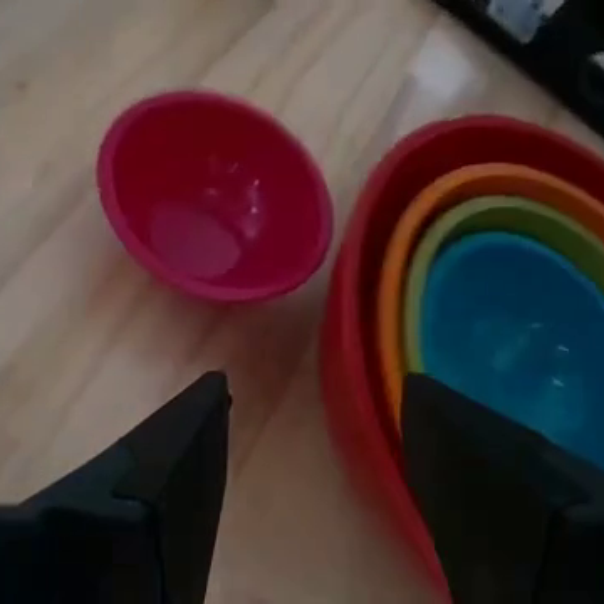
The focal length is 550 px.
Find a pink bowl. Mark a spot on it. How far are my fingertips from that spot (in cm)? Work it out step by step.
Where the fingertips would meet: pixel (328, 402), depth ≈ 11.0 cm
Pink bowl: pixel (212, 185), depth ≈ 30.7 cm
Ahead = object depth - fingertip depth = 30.7 - 11.0 = 19.7 cm
Right of the fingertips ≈ -4.7 cm
Down from the fingertips ≈ -8.8 cm
Distance = √(ahead² + right² + down²) = √(19.7² + (-4.7)² + (-8.8)²) = 22.1 cm
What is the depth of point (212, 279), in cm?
29.4
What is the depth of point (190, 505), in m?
0.07
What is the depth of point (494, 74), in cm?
51.4
